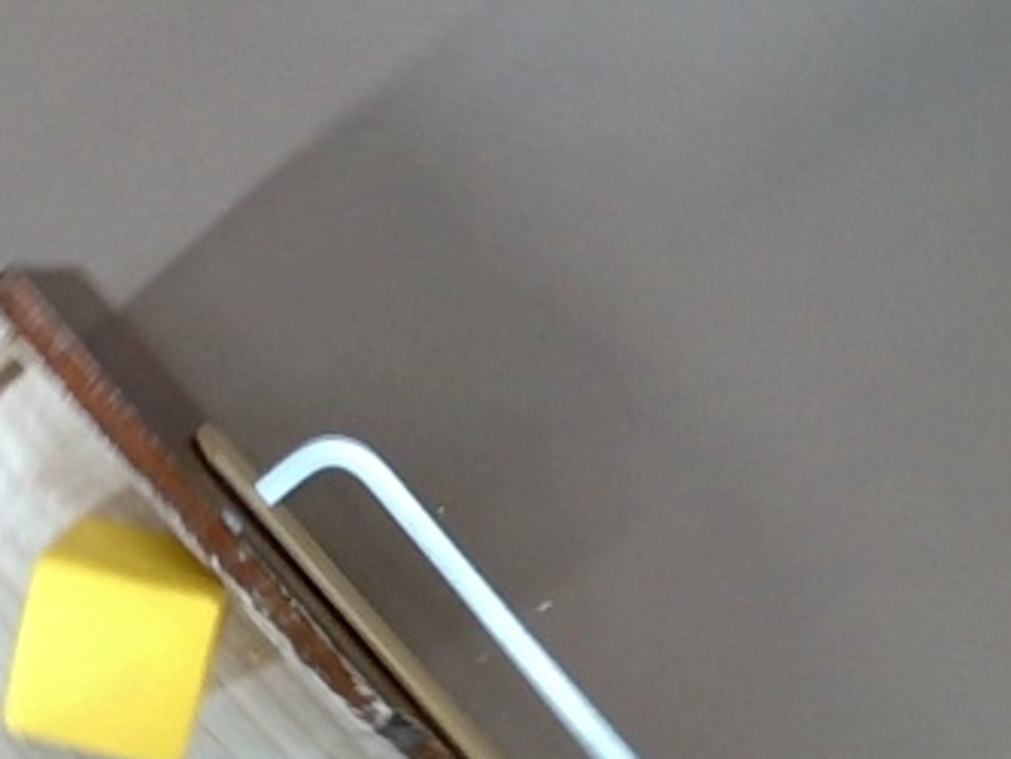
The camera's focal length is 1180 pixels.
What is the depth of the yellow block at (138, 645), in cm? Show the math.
Actual size ≈ 4.8 cm
Opposite edges: (22, 616), (207, 662)
Size in pixels = √((207 − 22)² + (662 − 616)²) = 191 px
Depth = focal length × actual size / size in pixels = 1180 × 4.8 / 191 = 29.7 cm
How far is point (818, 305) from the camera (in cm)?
41.9
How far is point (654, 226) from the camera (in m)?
0.417
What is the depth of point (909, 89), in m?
0.400
